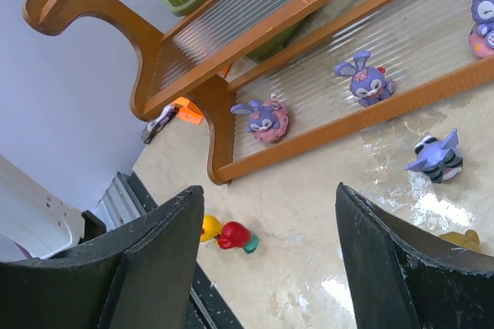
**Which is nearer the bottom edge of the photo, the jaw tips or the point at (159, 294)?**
The point at (159, 294)

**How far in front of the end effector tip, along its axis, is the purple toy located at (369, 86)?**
About 19.4 cm

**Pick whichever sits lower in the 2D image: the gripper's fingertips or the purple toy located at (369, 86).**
The gripper's fingertips

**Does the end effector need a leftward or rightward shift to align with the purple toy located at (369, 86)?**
Right

